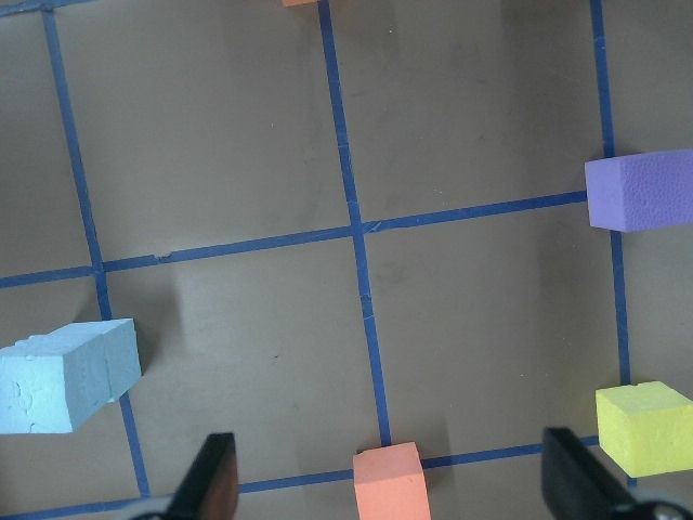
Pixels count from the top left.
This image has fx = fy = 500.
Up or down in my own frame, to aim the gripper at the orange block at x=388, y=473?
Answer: down
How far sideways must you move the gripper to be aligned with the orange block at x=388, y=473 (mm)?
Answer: right 22mm
